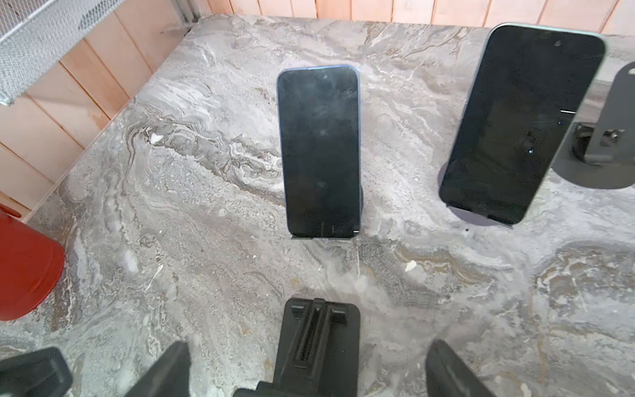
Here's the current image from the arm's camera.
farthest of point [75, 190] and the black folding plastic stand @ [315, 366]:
point [75, 190]
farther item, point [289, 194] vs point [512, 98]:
point [289, 194]
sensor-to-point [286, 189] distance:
30.1 cm
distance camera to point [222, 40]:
56.2 cm
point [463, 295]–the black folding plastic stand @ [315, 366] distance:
15.4 cm
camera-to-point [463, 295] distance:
29.3 cm
